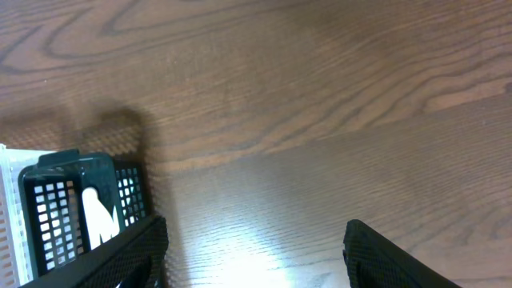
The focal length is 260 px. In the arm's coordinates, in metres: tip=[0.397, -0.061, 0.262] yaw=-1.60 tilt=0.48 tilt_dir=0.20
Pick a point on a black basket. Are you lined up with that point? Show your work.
Black basket: at (54, 180)
Going straight down, the gripper lands at: (277, 175)
Gap right in the image ≈ -0.307 m
Gap up in the image ≈ -0.009 m
Image right, in the arm's axes = (cos(yaw), sin(yaw)) = (cos(-1.60), sin(-1.60)) = (-0.029, -1.000)
Image up, in the arm's axes = (-sin(yaw), cos(yaw)) = (1.000, -0.029)
Move = gap right · image right + gap up · image up = -0.307 · (-0.029, -1.000) + (-0.009) · (1.000, -0.029) = (0.000, 0.307) m
New position = tip + move = (0.397, -0.061) + (0.000, 0.307) = (0.397, 0.246) m
Length of the move = √(0.000² + 0.307²) = 0.307 m
Lined up (within 0.02 m)? 0.307 ≥ 0.02, so no
